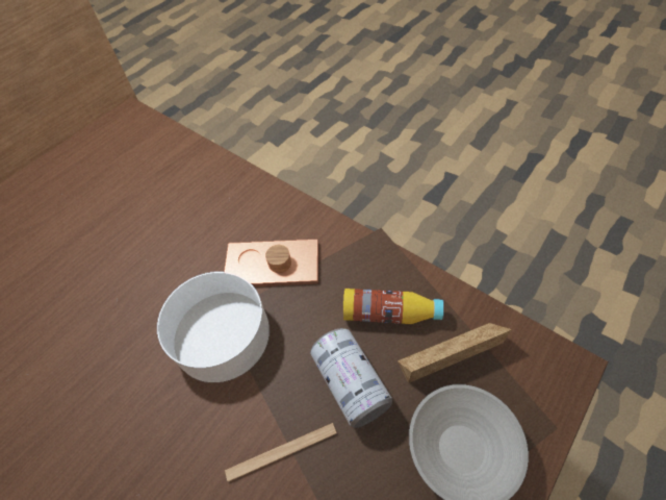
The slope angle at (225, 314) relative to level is 0°.
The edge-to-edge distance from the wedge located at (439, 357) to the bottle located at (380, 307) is 3 cm.
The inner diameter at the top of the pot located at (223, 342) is 15 cm.
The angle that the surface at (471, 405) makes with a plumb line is 44°.
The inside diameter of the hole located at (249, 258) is 4 cm.
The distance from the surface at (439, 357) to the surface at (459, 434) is 10 cm.
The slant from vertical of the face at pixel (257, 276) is 90°.
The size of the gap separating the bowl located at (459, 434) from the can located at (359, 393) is 3 cm.
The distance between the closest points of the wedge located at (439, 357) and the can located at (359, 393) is 4 cm.
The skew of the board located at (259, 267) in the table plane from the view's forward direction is 87°.
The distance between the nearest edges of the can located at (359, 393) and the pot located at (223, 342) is 8 cm.
